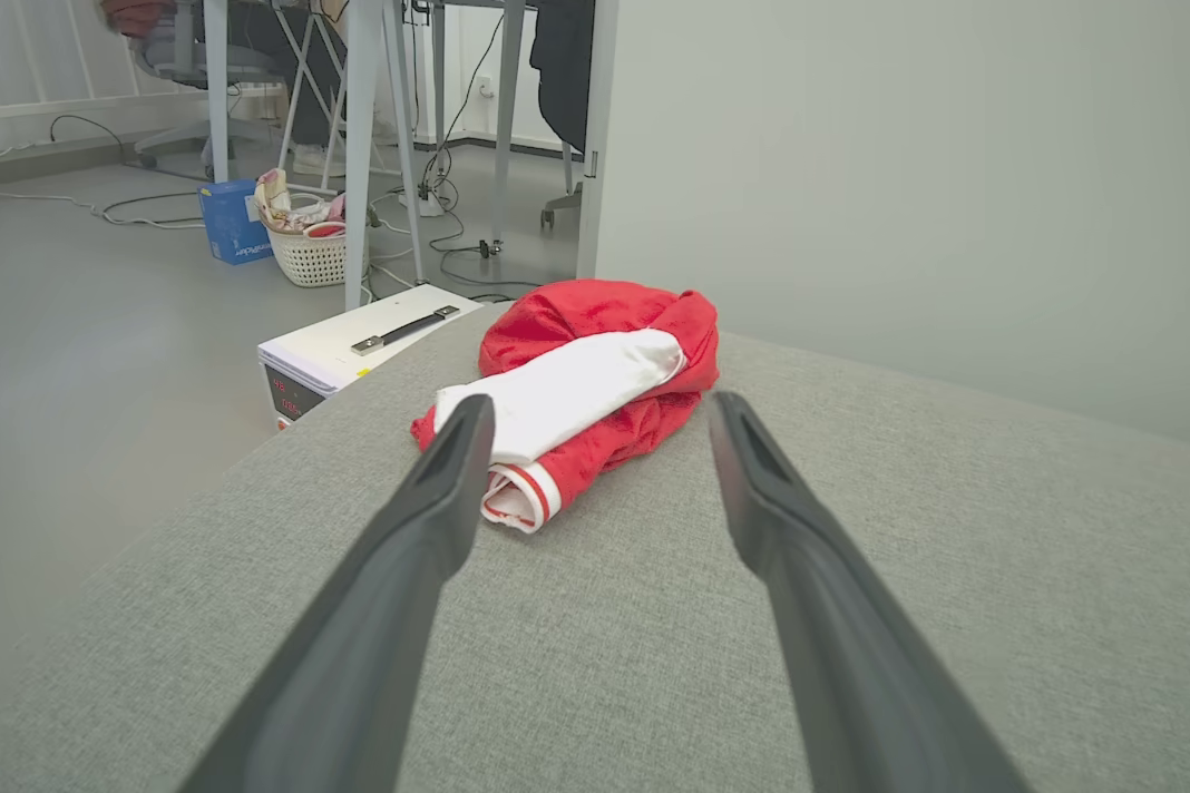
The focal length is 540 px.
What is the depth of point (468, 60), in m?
2.768
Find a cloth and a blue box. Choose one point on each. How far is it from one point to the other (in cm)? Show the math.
Cloth: at (592, 382), depth ≈ 28.2 cm
Blue box: at (240, 243), depth ≈ 143.6 cm
Gap in the image plane ≈ 98.3 cm
Depth gap = 143.6 - 28.2 = 115.4 cm
Distance = √(gap in the image plane² + depth gap²) = √(98.3² + 115.4²) = 151.6 cm
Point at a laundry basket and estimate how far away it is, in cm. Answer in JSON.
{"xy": [309, 256], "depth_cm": 132.5}
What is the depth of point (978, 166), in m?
0.540
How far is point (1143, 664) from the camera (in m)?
0.221
